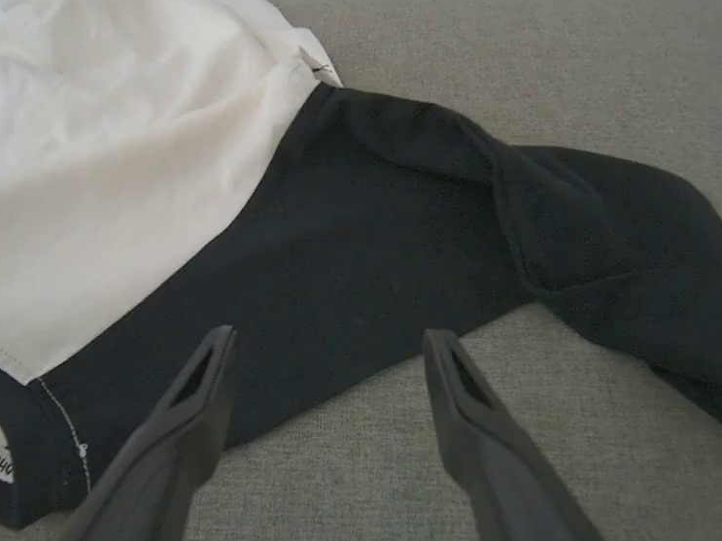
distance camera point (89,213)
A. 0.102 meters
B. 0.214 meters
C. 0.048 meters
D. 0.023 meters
B
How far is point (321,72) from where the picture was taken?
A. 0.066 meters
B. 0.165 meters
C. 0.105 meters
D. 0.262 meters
D
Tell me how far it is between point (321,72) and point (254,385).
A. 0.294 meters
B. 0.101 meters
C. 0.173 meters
C
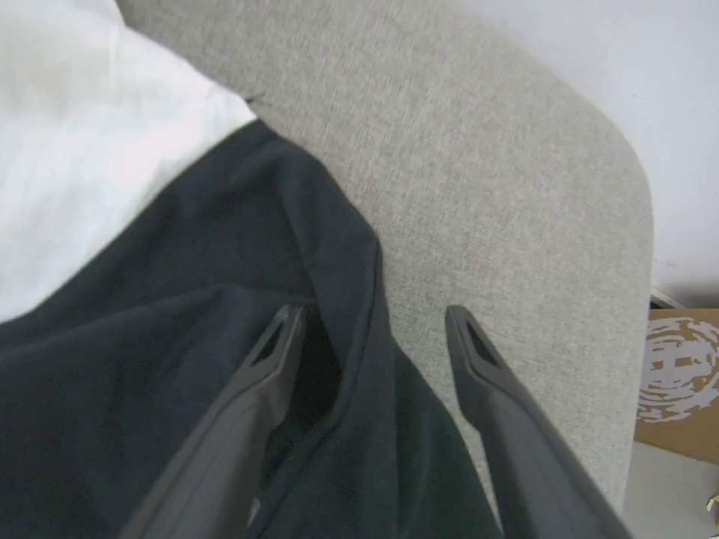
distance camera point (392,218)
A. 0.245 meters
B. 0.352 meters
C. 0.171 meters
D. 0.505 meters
C
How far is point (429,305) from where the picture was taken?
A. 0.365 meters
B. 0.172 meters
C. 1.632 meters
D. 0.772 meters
B
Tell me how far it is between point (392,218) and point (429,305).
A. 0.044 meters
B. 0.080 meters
A
